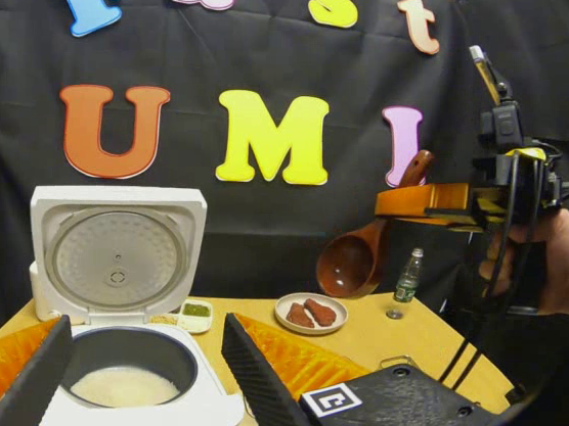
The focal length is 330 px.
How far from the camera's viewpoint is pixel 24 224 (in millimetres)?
709

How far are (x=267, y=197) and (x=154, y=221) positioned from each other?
579 mm

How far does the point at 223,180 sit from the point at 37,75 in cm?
64.5

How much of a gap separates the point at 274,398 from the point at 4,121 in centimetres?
96.9

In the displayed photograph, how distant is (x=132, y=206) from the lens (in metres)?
0.356

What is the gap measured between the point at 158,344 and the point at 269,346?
0.388 meters

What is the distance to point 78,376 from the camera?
0.355 meters

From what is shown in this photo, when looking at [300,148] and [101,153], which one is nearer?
[101,153]

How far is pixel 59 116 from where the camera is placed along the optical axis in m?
0.693

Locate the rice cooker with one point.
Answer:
(136, 410)

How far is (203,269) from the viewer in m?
0.926

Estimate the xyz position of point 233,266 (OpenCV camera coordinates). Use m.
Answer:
(-0.144, 0.179, 0.954)

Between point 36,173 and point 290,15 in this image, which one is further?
point 290,15

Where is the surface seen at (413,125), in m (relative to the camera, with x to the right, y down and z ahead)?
(0.451, -0.299, 0.994)

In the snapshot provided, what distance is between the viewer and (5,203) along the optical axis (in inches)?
26.37

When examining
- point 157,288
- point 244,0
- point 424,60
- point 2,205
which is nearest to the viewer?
point 157,288

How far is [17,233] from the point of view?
0.704 metres

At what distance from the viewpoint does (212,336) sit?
655mm
